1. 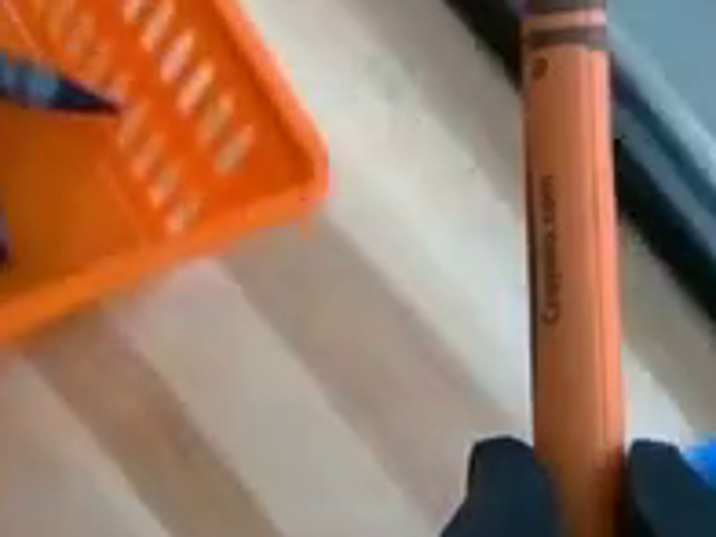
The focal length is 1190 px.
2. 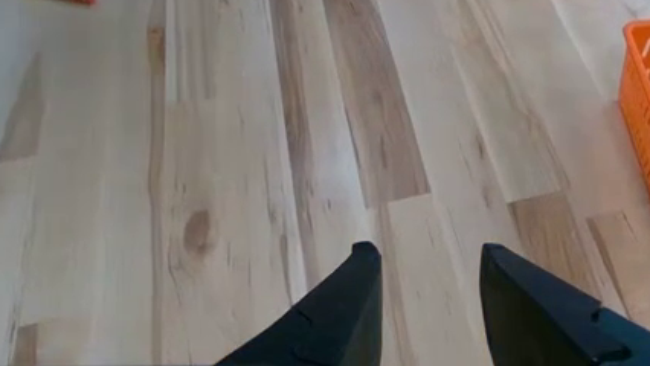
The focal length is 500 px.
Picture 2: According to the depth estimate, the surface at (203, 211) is 34.1 cm from the camera.
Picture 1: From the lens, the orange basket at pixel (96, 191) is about 25.0 cm away.
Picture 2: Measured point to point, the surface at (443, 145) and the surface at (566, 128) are 8.6 cm apart.
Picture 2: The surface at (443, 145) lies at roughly 33.1 cm from the camera.
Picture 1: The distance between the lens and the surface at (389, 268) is 27.6 cm.
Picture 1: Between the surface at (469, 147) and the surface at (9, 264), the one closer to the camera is the surface at (9, 264).
